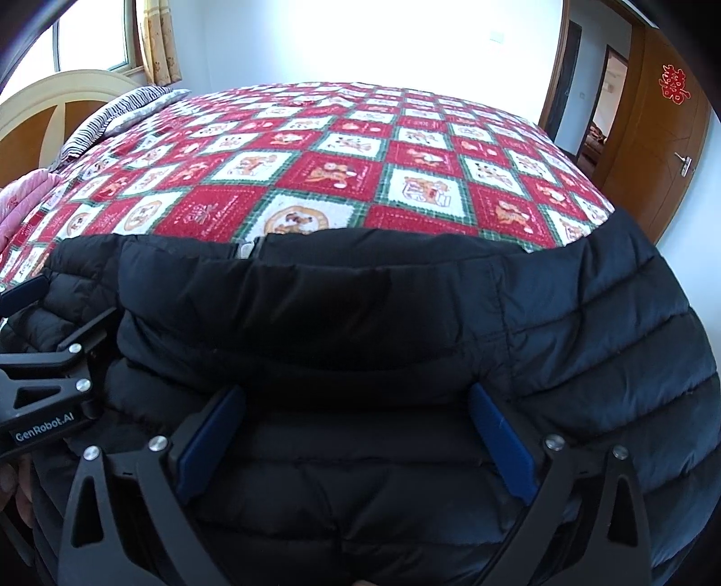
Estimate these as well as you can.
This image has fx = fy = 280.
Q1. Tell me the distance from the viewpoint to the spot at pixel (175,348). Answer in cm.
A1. It's about 8.9 centimeters away.

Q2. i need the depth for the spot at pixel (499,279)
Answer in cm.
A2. About 9.5 centimeters from the camera.

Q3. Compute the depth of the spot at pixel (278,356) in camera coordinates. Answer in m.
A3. It's 0.090 meters away.

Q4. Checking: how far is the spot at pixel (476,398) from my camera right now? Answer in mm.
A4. Roughly 92 millimeters.

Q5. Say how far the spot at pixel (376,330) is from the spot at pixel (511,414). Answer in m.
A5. My estimate is 0.053 meters.

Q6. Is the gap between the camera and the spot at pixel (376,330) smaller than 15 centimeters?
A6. Yep

